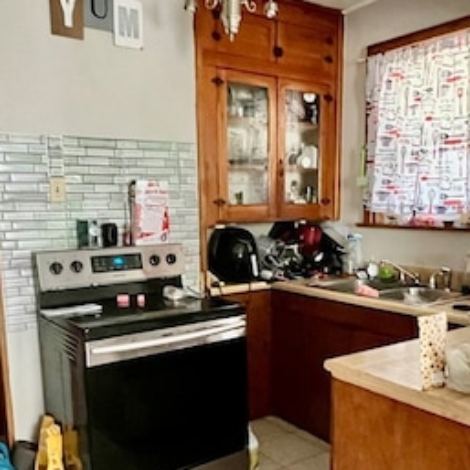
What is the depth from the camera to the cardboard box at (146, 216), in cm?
259.4
